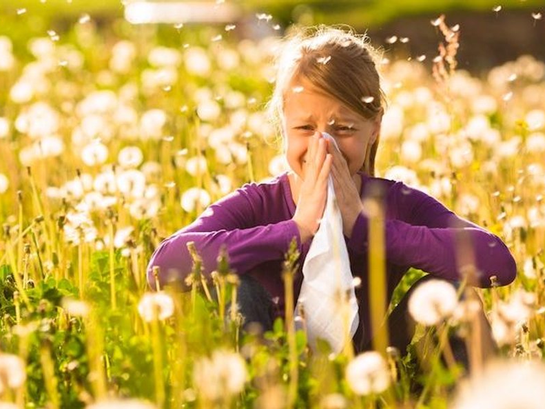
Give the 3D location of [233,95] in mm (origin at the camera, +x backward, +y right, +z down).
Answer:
(-11156, -182, -503)

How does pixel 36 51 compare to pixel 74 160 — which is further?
pixel 36 51

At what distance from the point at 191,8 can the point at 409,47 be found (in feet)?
12.2

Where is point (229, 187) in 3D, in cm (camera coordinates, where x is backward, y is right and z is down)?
(-734, -13, -5)

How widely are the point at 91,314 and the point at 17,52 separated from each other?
38.1 feet

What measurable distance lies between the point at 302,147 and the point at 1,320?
30.6 inches

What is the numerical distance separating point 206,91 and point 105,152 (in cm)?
422

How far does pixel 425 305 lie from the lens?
396cm

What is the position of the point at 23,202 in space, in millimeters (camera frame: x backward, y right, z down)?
(-8110, -839, -7)

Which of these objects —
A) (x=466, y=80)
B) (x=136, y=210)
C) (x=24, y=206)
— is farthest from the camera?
(x=466, y=80)

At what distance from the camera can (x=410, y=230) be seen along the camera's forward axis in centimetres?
520

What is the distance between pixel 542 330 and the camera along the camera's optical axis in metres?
6.01

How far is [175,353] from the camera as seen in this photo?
181 inches

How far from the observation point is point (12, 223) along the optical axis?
758 centimetres

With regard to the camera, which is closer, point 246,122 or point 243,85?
point 246,122

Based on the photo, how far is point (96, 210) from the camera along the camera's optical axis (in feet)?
21.3

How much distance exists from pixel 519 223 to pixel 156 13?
17.2m

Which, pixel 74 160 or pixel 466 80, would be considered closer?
pixel 74 160

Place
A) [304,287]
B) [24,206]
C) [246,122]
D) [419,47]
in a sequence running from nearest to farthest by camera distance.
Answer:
[304,287]
[24,206]
[246,122]
[419,47]

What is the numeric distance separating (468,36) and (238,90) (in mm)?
11444

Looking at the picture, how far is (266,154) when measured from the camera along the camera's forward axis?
902cm

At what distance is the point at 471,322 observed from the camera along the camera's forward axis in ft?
14.0

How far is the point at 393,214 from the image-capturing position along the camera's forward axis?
573 cm
